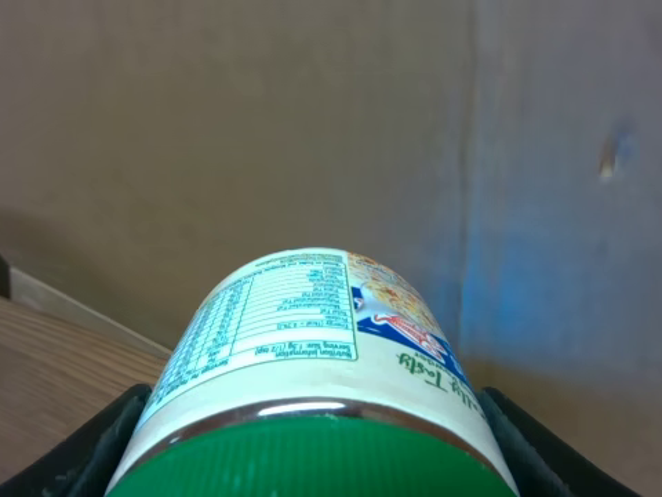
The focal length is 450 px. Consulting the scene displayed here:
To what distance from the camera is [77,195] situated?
0.333m

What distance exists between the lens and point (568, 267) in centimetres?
17.2

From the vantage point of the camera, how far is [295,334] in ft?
0.240

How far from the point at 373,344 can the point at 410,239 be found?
0.438 ft

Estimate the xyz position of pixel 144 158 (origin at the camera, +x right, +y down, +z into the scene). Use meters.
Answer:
(-0.109, -0.053, 0.259)

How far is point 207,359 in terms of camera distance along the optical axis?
74 millimetres

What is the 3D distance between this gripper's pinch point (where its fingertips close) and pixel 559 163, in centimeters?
11.3

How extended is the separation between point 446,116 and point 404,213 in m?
0.049

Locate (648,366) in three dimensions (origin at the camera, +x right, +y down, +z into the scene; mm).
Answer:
(131, 48, 183)

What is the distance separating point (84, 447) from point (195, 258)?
24.5 cm

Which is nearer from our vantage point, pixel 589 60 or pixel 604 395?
pixel 589 60

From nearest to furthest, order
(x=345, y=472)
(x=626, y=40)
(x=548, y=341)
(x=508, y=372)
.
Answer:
1. (x=345, y=472)
2. (x=626, y=40)
3. (x=548, y=341)
4. (x=508, y=372)

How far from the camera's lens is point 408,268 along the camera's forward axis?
0.701 ft

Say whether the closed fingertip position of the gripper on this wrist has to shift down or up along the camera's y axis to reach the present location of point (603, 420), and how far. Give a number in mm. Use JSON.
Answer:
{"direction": "down", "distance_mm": 48}

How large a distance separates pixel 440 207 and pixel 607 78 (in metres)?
0.073

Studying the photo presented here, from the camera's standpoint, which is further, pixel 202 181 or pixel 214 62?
pixel 202 181

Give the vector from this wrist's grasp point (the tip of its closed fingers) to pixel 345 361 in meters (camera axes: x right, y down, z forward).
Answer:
(0.003, -0.017, -0.027)

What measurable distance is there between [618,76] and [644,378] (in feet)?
0.432

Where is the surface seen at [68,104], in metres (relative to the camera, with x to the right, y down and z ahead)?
(-0.159, -0.087, 0.267)

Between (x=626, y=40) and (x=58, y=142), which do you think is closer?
(x=626, y=40)

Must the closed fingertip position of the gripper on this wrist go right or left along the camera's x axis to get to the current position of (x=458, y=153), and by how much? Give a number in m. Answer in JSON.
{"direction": "right", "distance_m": 0.048}

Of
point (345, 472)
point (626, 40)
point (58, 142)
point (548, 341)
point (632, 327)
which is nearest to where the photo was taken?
point (345, 472)

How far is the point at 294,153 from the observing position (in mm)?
202

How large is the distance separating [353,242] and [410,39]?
101 millimetres

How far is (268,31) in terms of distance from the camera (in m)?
0.168

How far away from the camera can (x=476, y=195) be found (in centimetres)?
17.2

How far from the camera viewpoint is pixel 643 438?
21.2 centimetres
